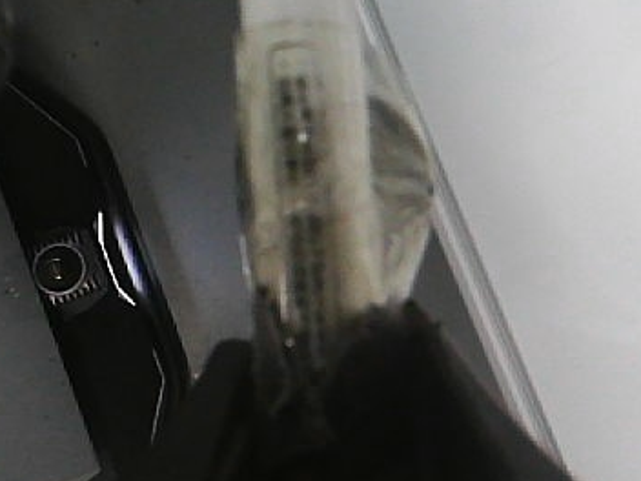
Let me know the depth of point [297, 217]. Round it. Say it as you would aloud. Eleven centimetres
camera to point [538, 212] distance pls
Round it. Say it as you would aloud. Thirty-four centimetres
If you measured straight from point [161, 177] to point [252, 15] with a ruler, what would you get? Round it. Say it as you would aloud. Ninety-seven centimetres
I want to know how far point [252, 15] is from the camera. Round it. Say it as you would aloud. Eleven centimetres
Please tell me the depth of point [308, 166] as seen from the camera. Round it. Say it as you would aloud. Eleven centimetres
Tell me the distance between the camera and point [527, 285]. Round it. Say it as you would aloud. Thirty-five centimetres
